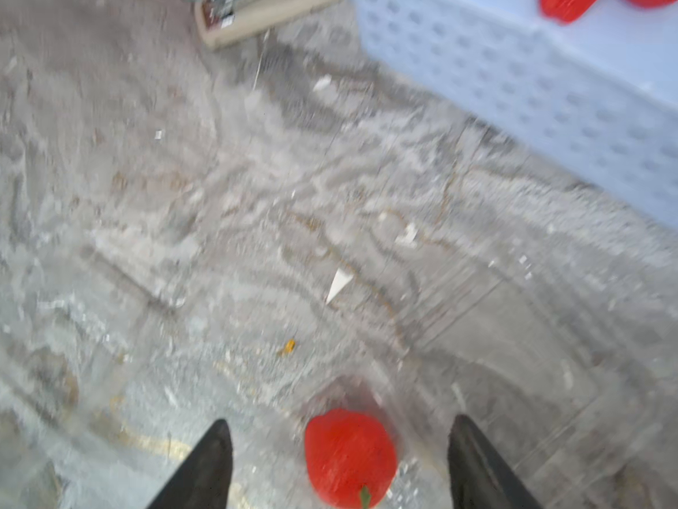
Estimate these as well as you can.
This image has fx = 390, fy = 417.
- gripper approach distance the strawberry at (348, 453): 4.8 cm
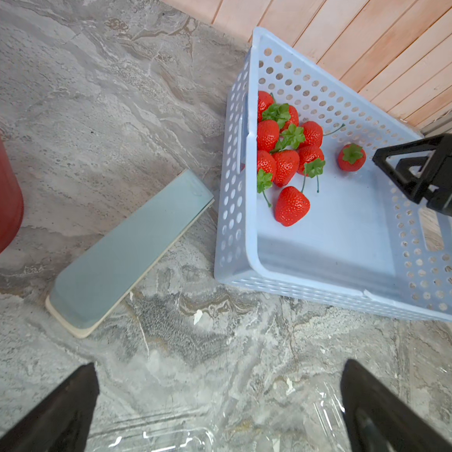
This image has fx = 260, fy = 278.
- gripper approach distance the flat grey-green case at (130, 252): 7.9 cm
